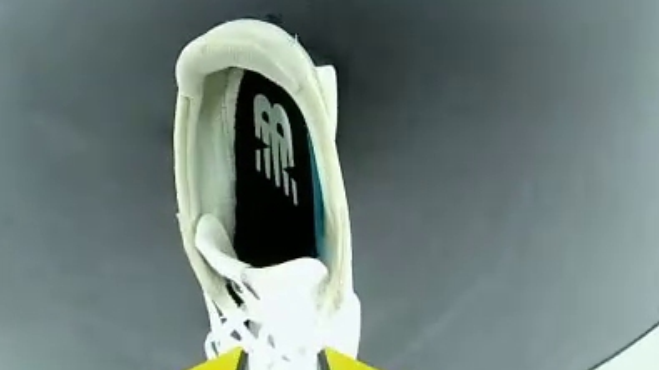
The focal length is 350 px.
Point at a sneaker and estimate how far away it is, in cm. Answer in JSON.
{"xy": [259, 177], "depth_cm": 20.1}
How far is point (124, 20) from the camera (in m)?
0.22
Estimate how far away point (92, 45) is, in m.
0.22
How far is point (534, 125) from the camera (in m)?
0.22
